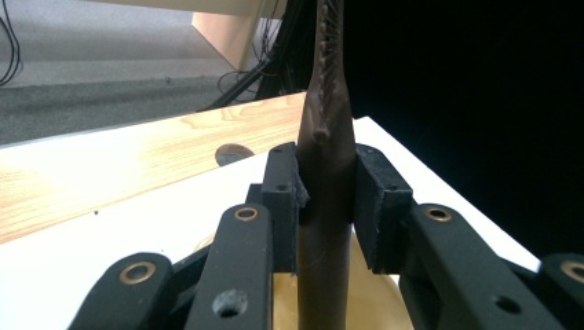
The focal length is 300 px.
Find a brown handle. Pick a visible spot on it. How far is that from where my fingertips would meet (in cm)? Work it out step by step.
Where the fingertips would meet: at (318, 170), depth ≈ 11.2 cm
Brown handle: at (325, 129), depth ≈ 9.1 cm
Forward = object depth - fingertip depth = 9.1 - 11.2 = -2.1 cm
Right of the fingertips ≈ 0.0 cm
Down from the fingertips ≈ -1.3 cm
Total distance = sqrt(forward^2 + right^2 + down^2) = sqrt((-2.1)^2 + 0.0^2 + (-1.3)^2) = 2.5 cm
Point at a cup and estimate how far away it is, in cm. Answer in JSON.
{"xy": [372, 303], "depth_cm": 14.3}
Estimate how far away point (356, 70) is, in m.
1.222
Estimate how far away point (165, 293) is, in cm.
5.5
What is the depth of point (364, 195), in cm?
8.9
